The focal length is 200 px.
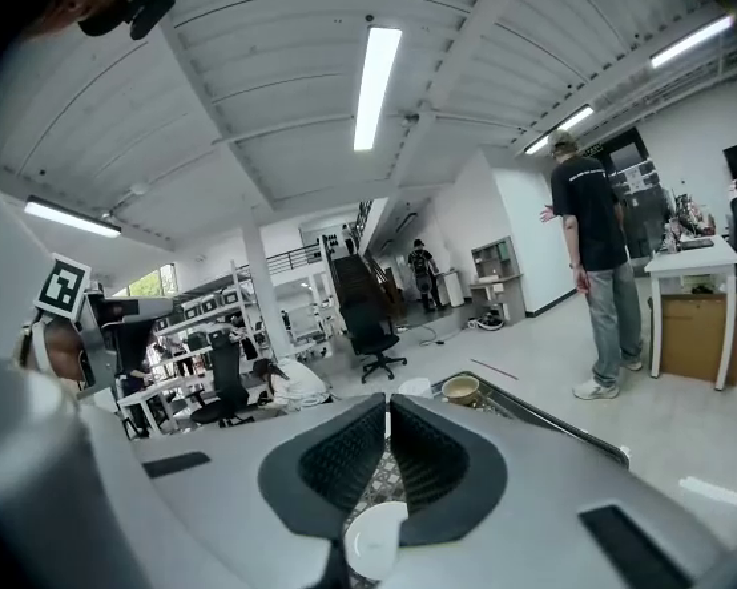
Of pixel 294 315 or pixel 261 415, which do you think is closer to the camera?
pixel 261 415

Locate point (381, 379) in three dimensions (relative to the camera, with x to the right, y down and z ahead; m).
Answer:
(0.144, 1.057, 2.371)

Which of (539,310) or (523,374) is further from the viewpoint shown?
(539,310)

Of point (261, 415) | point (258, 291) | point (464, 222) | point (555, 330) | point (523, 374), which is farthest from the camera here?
point (464, 222)

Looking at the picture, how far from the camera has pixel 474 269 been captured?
11.725ft

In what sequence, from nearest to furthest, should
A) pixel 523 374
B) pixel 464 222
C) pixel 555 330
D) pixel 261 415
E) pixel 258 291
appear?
pixel 523 374 < pixel 555 330 < pixel 261 415 < pixel 258 291 < pixel 464 222

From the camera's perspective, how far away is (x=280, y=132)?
1683mm

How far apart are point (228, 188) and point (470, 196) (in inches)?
148.63

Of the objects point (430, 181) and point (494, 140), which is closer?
point (494, 140)

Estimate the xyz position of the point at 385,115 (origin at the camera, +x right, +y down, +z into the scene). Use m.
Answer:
(0.135, -1.974, 1.772)

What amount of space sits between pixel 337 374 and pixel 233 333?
1.608m

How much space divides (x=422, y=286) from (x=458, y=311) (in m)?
0.889

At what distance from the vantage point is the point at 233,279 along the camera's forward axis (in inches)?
103.44

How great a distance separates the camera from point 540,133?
187.0 centimetres

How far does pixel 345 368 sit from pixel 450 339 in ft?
5.676

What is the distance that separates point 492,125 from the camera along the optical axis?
2009 mm

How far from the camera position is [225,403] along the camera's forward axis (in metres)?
1.759

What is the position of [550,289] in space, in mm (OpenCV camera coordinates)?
(2934, -94, 2515)

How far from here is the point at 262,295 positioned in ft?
9.534

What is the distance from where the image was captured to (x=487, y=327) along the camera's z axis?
106.30 inches

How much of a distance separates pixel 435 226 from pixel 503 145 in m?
2.300

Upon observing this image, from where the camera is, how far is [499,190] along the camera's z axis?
2470 millimetres

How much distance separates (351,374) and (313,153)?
300.9 centimetres
